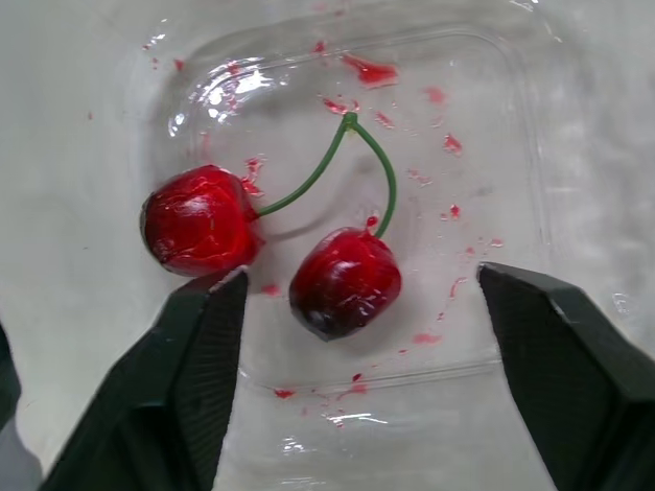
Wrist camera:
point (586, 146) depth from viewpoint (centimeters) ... 11.1
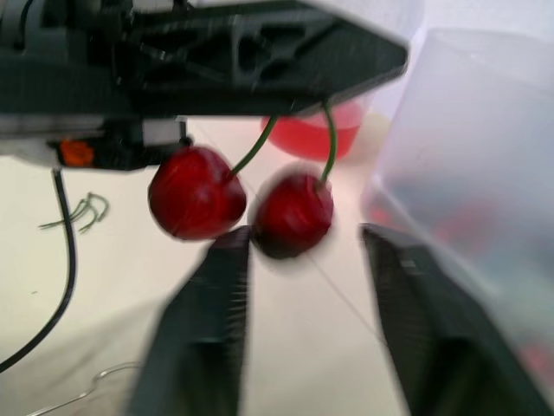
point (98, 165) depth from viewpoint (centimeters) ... 11.1
